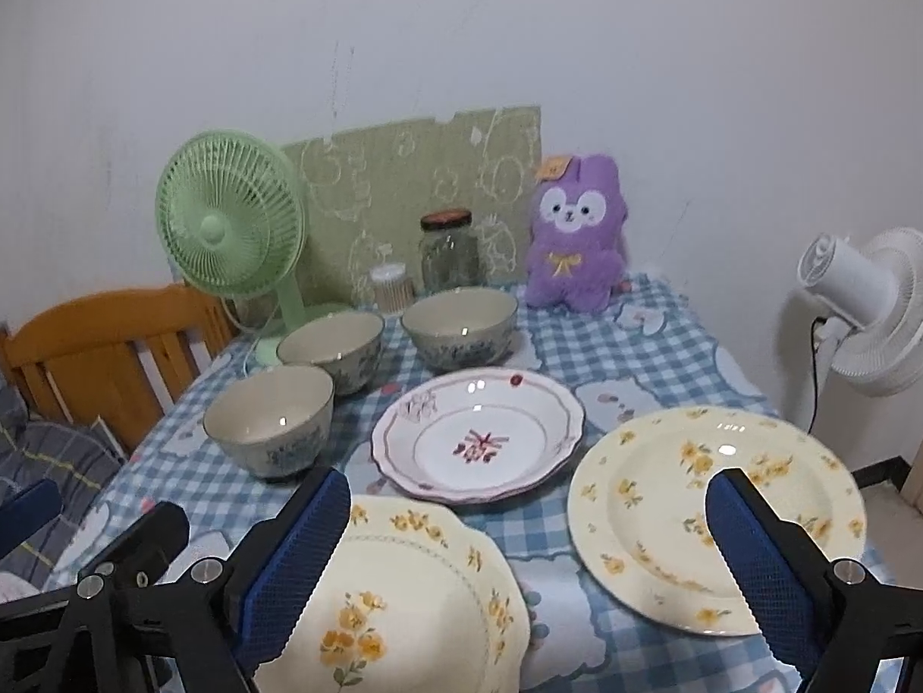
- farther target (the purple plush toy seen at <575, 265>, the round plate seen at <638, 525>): purple plush toy
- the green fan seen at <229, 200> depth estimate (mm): 427
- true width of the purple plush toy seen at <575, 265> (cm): 12
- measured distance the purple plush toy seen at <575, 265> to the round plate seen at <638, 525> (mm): 387
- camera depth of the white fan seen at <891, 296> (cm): 56
